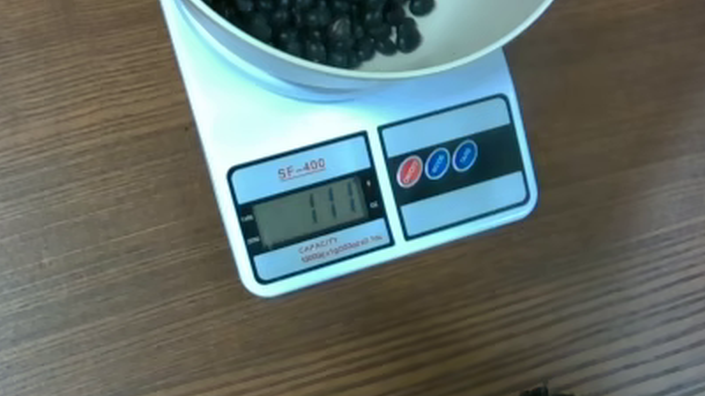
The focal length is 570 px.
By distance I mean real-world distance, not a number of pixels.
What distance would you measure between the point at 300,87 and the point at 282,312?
110 millimetres

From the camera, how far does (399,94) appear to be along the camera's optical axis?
27.4 centimetres

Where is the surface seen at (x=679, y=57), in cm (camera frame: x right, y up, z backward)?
(17.9, 7.8, -34.6)

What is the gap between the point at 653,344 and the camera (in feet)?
1.068

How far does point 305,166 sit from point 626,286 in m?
0.188

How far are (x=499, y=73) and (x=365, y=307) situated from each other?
13.1 cm

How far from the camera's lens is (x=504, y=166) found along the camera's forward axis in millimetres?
290

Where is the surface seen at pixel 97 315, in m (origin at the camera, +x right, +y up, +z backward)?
(-0.118, -0.055, -0.251)

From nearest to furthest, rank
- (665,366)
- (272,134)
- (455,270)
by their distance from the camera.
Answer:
1. (272,134)
2. (455,270)
3. (665,366)

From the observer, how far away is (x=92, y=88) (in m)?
0.259

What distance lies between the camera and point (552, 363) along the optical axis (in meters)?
0.309

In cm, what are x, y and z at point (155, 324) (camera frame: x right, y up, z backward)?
(-9.2, -6.0, -25.7)

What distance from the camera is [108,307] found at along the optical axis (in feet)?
0.828

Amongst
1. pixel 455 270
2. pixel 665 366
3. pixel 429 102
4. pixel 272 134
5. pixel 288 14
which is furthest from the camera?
pixel 665 366

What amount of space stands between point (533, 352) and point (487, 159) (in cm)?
10.4

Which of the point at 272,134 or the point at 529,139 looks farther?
the point at 529,139

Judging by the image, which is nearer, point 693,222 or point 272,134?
point 272,134

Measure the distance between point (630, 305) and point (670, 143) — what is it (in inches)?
3.63

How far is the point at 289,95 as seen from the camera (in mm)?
255

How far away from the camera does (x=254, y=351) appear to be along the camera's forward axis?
0.269 metres

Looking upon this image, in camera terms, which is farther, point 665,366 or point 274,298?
point 665,366

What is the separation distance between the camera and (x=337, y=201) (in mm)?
266
